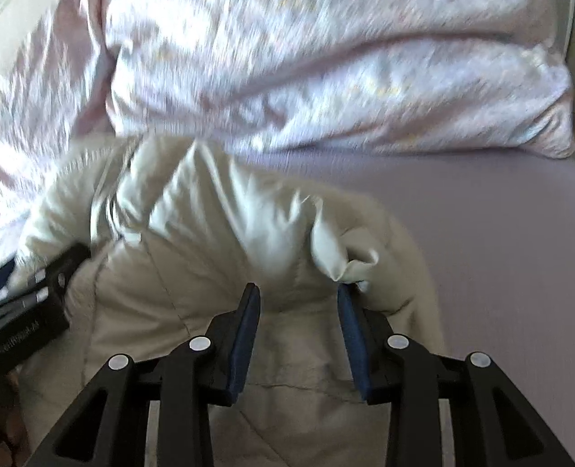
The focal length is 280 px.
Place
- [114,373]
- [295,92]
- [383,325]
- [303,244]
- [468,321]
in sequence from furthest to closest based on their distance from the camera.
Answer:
[295,92] → [468,321] → [303,244] → [383,325] → [114,373]

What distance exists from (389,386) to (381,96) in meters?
0.224

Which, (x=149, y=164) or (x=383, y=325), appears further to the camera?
(x=149, y=164)

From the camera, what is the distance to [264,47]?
0.643 ft

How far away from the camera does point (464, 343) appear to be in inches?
5.45

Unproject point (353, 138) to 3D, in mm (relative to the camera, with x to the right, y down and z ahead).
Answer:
(60, -86, 240)

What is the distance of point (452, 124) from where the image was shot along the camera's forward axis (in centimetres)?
20.8

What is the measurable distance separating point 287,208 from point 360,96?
173 millimetres

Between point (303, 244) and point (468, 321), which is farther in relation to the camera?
point (468, 321)

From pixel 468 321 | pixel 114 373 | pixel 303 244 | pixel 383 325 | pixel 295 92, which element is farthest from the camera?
pixel 295 92

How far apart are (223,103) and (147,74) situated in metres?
0.093

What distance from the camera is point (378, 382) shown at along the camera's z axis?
64 millimetres

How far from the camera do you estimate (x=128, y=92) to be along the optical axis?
0.805 ft

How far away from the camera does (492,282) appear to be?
0.513ft

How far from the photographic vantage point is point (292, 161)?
0.261m

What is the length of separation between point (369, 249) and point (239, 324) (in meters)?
0.051

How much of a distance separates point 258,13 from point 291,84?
0.075m

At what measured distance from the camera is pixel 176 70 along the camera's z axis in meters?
0.225

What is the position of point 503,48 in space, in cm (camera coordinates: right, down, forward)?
(20.8, -17.9, 16.3)

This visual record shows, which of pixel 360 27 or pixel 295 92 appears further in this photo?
pixel 295 92

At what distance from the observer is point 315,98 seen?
0.780 ft

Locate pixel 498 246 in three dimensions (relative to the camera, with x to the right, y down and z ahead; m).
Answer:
(0.163, 0.012, 0.172)

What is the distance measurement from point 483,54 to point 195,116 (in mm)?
294
